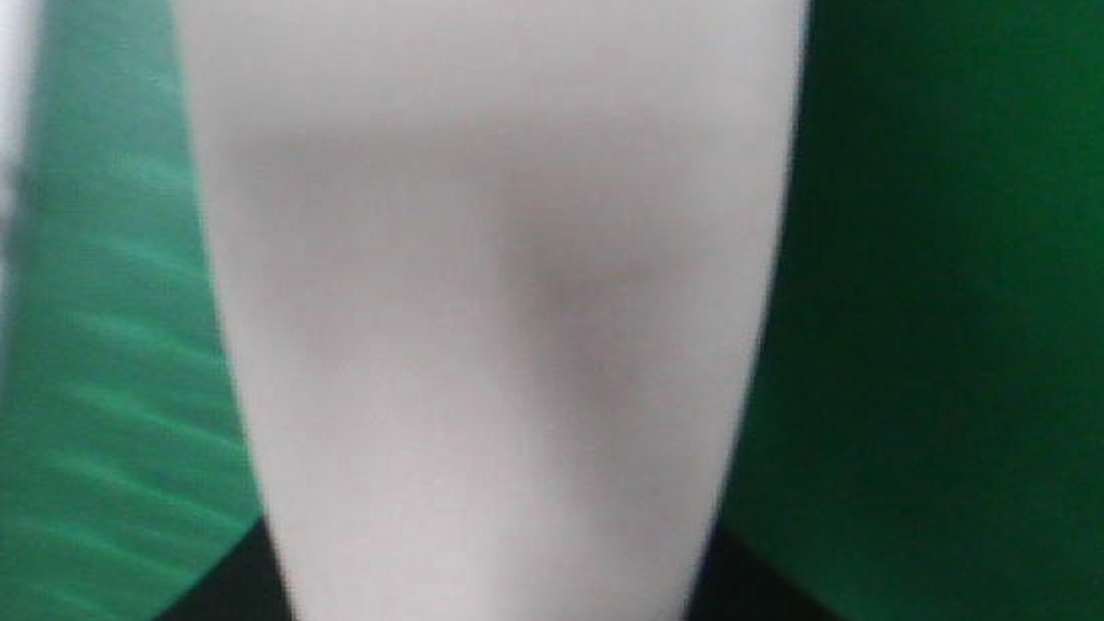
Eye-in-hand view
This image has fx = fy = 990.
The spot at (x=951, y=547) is 0.0 cm above the countertop.
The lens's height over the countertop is 21.8 cm.
